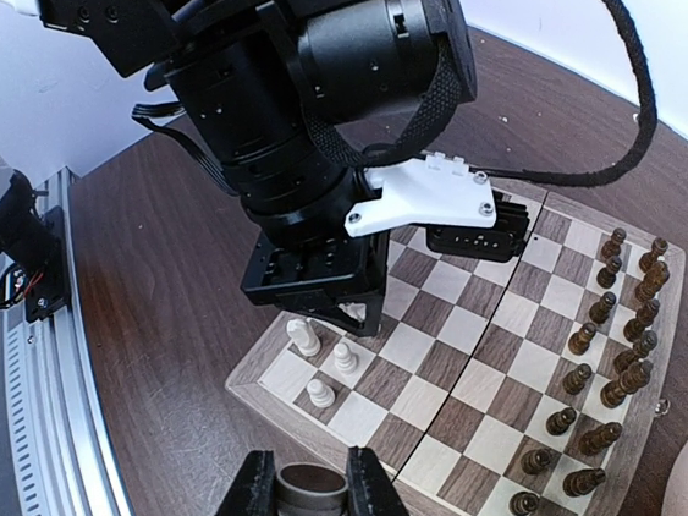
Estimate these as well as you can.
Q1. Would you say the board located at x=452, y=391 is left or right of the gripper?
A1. right

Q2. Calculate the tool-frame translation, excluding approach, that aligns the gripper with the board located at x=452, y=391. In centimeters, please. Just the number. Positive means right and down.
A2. 9.7, 10.1

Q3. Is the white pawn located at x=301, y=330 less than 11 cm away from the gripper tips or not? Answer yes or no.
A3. No.

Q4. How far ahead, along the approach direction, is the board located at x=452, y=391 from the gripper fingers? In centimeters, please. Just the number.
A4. 12.9

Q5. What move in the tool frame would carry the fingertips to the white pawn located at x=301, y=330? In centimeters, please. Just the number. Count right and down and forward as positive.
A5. -0.3, 7.2, 16.4

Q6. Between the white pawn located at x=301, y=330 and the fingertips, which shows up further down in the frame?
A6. The fingertips.

